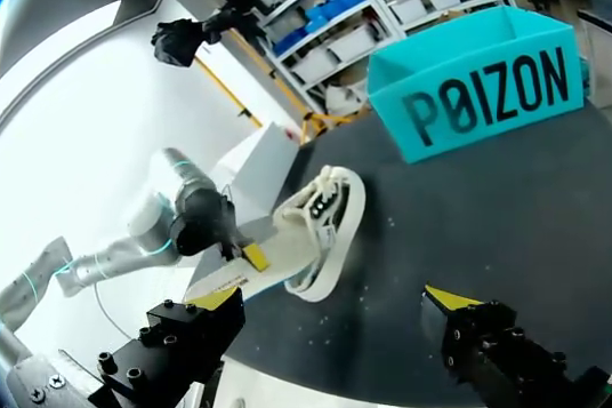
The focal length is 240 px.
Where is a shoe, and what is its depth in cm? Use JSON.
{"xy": [328, 207], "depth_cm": 39.1}
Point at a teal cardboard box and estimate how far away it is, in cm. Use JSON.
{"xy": [490, 72], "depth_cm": 26.0}
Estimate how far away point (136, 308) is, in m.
1.077
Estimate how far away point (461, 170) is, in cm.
35.0
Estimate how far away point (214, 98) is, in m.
1.824
